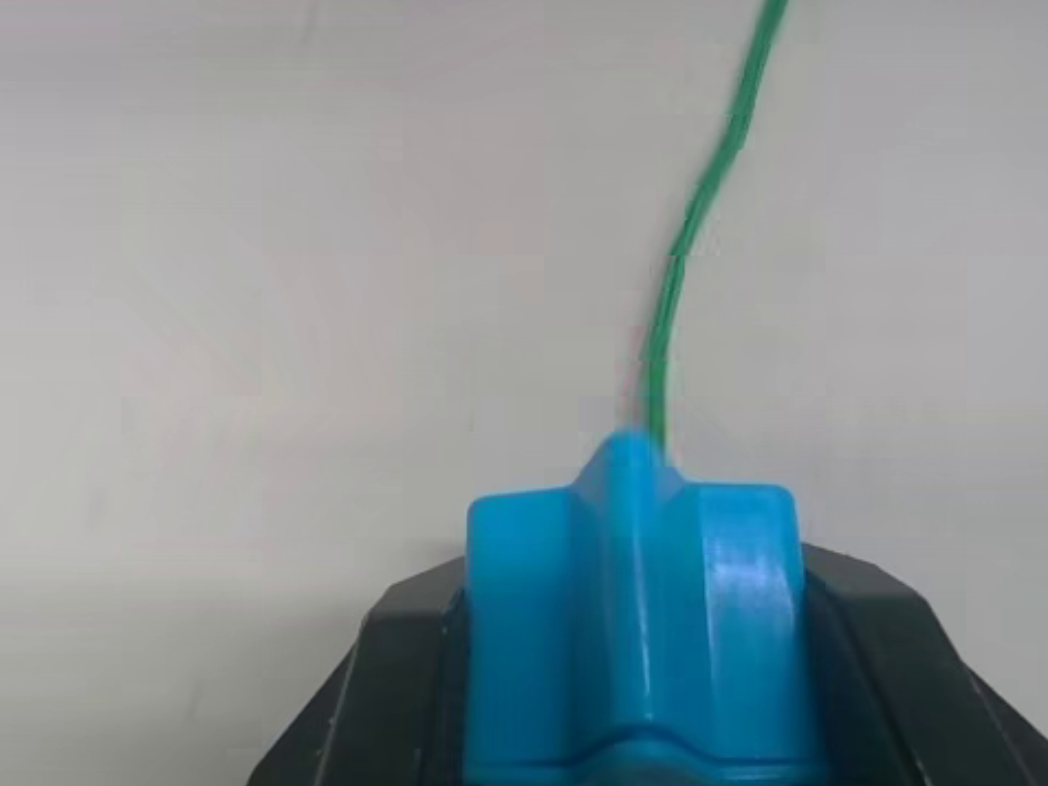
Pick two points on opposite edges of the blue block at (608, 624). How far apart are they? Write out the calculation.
Real span ~ 3.0 cm
Edge pixels: (471, 623), (799, 626)
Span in the image = sqrt((799 - 471)**2 + (626 - 623)**2) = 328 px
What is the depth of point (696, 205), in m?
0.125
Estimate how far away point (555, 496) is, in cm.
8.7
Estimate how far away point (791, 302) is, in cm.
12.0
